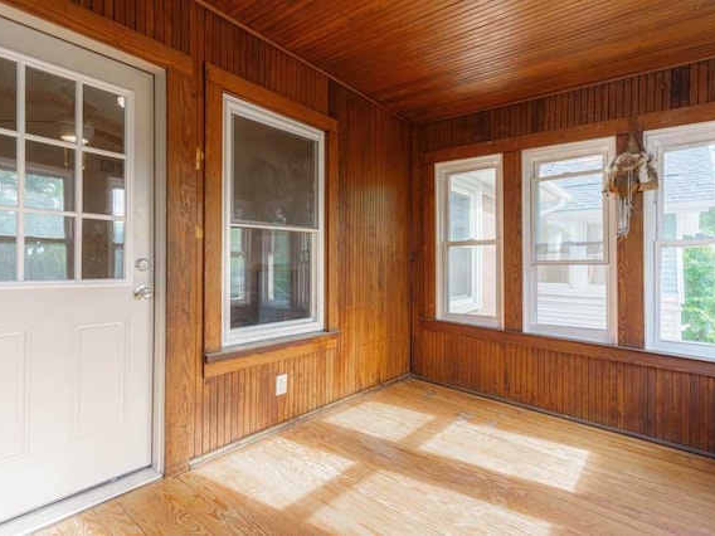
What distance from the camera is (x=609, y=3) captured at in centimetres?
207

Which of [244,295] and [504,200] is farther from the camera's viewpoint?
[504,200]

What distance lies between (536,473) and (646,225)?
183cm

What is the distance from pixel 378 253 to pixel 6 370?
255 cm

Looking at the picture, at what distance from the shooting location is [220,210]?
234 cm

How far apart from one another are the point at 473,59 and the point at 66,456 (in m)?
3.22

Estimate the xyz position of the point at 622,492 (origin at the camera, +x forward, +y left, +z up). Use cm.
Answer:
(204, -138, -117)

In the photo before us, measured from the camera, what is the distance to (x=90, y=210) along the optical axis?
192cm

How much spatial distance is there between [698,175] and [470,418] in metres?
2.28

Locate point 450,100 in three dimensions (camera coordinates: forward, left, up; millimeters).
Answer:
(3327, -777, 1407)

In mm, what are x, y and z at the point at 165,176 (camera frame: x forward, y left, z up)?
(2095, 994, 474)

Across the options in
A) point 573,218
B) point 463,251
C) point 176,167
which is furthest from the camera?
point 463,251

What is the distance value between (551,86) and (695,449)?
268cm

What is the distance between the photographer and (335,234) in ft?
10.1

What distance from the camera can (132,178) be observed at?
6.70 ft

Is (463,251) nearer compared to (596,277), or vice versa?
(596,277)

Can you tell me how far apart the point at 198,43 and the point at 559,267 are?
2.92m

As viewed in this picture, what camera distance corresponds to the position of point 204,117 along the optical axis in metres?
2.26

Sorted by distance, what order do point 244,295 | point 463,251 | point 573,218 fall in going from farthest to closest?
point 463,251 → point 573,218 → point 244,295

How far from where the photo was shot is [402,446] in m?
2.54

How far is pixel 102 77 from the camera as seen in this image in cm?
194

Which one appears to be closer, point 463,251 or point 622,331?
point 622,331

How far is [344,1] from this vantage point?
7.00 ft
